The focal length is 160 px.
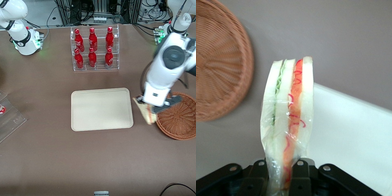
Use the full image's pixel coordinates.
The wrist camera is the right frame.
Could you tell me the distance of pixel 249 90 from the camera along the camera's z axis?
0.433 meters

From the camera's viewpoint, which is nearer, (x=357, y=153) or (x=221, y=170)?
(x=221, y=170)

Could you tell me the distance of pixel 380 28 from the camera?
1.319 feet

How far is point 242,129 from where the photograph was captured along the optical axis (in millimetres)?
452

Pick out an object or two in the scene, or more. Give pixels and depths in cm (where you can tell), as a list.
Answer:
- reddish-brown wicker basket (202, 61): 41.0 cm
- clear-wrapped sandwich (288, 118)
- cream tray (361, 142): 44.8 cm

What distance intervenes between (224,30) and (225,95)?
0.535 feet

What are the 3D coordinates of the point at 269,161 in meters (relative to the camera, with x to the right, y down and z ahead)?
(-0.019, 0.048, 0.120)

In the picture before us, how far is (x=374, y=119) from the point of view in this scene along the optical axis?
17.21 inches

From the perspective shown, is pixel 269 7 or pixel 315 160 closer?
pixel 269 7

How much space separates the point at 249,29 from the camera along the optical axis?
40.9cm

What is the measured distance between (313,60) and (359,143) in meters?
0.270

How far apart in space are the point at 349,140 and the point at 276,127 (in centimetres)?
36.8

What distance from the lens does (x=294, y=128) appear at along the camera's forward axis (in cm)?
13.5

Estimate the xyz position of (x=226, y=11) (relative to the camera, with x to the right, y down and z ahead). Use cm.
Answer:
(-14.6, -18.9, 34.8)

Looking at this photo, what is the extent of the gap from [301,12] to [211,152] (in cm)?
46.2

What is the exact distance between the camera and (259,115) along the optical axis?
44.4cm

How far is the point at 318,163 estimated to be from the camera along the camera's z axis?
46.1 cm

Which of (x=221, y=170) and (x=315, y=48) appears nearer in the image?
(x=221, y=170)
